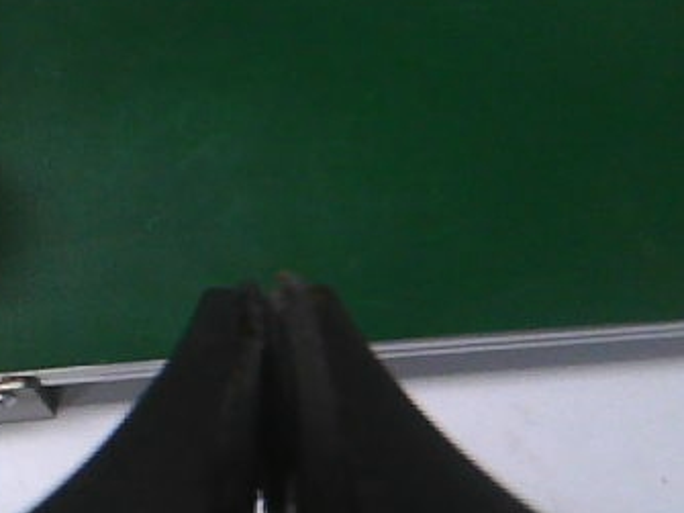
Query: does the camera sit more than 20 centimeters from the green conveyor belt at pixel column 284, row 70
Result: yes
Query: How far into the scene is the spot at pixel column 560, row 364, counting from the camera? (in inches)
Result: approx. 13.4 inches
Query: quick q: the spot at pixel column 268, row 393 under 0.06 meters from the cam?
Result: no
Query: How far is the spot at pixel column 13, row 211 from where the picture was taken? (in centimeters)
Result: approx. 25.2 centimeters
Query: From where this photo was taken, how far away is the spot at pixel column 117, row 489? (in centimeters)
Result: approx. 7.6 centimeters
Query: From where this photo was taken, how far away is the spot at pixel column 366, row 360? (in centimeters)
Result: approx. 9.9 centimeters
